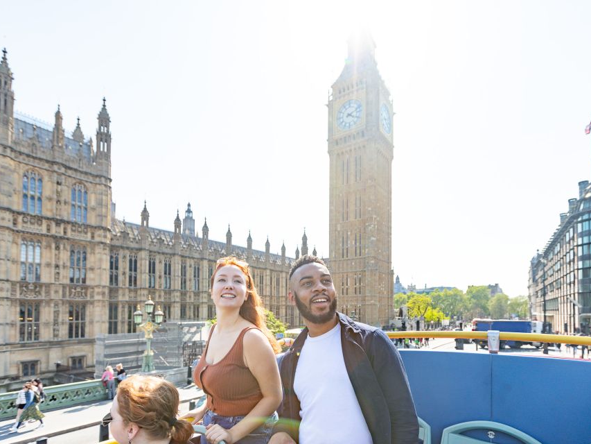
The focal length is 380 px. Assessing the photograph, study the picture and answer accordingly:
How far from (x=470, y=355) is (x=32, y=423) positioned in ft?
45.5

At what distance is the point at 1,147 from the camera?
24.3 metres

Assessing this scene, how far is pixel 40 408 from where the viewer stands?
1361 cm

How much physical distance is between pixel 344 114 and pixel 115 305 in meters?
42.7

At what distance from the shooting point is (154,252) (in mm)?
34877

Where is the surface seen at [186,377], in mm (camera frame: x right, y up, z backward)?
(-5422, -7677, -18958)

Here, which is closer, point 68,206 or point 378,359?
point 378,359

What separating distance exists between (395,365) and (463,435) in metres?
3.08

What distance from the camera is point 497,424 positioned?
4347 millimetres

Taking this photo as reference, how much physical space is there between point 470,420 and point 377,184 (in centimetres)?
5364

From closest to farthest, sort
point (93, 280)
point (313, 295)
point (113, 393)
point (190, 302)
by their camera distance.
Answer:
point (313, 295), point (113, 393), point (93, 280), point (190, 302)

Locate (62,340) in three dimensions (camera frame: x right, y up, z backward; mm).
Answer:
(-15906, -8075, -26241)

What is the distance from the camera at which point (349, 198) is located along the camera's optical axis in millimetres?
58123

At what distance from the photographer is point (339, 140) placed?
195 feet

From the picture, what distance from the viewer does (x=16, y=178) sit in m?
25.1

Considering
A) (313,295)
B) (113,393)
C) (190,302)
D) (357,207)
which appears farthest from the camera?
(357,207)

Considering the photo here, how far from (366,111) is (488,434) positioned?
5569 cm

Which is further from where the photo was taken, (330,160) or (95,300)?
(330,160)

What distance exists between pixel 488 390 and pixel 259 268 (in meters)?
46.2

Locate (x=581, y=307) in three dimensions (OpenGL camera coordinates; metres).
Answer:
(34.49, -10.31, -45.49)

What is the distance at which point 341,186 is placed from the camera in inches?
2331

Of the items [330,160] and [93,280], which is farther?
[330,160]

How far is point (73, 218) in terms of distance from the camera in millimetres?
28183
